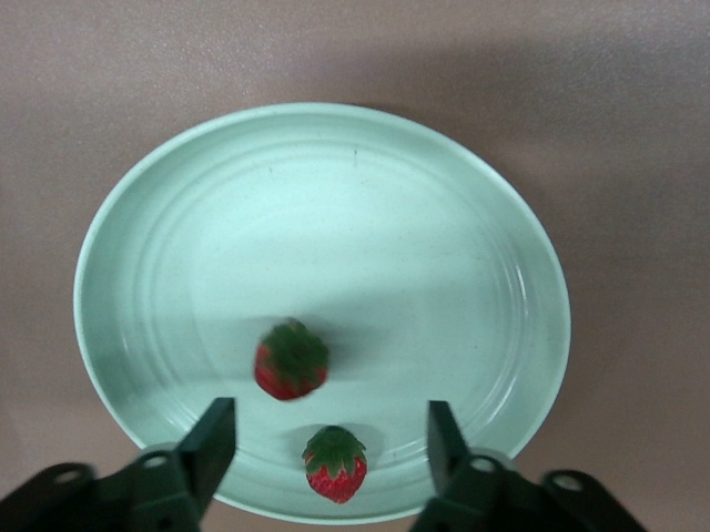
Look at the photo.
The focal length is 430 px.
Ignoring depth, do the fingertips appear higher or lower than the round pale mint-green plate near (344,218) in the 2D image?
lower

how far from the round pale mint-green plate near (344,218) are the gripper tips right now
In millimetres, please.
84mm

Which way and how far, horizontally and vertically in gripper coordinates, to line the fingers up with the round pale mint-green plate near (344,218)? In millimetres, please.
right 5mm; up 82mm

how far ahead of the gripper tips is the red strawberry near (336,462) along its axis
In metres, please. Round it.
0.03m

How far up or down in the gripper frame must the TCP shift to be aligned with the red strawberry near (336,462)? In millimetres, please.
down 31mm

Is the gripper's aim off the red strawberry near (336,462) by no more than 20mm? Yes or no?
no

